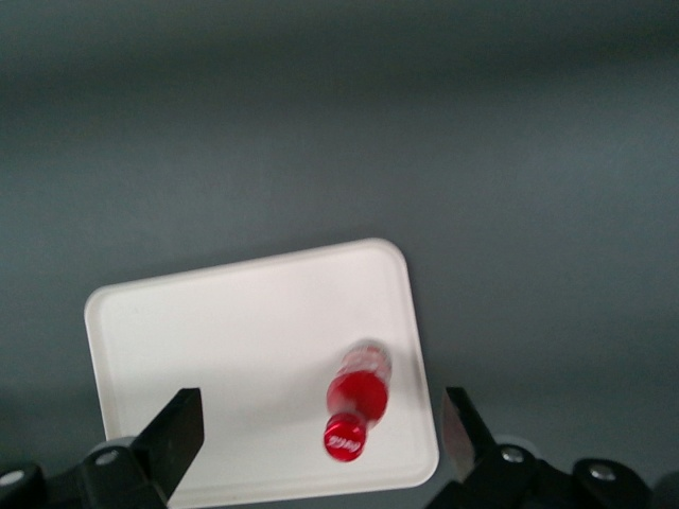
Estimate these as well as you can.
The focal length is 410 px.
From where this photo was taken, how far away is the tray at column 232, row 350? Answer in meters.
0.458
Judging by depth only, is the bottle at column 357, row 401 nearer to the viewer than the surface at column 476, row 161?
Yes.
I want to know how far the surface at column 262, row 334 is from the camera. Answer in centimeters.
45.4
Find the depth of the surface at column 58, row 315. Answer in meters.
0.483
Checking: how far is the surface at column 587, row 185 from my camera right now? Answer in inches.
16.3
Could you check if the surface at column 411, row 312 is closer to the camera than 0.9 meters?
Yes.
